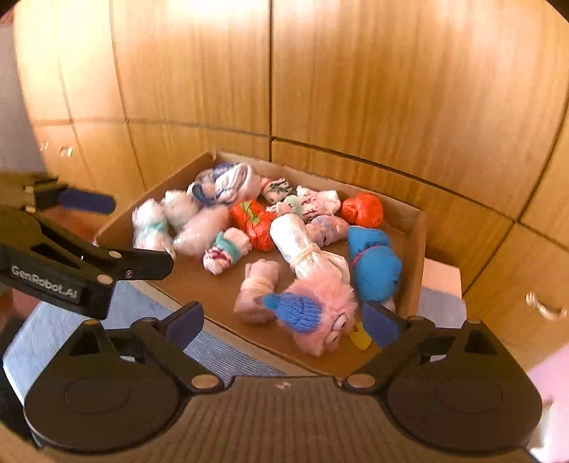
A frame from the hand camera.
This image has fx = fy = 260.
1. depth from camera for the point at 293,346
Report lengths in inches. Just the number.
8.4
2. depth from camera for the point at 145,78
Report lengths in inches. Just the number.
13.3
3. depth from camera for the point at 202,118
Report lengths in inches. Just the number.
13.9
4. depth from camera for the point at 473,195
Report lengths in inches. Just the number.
9.7
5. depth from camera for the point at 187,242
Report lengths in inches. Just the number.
10.2
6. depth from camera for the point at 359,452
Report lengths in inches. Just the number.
1.4
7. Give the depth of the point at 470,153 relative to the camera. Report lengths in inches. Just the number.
8.7
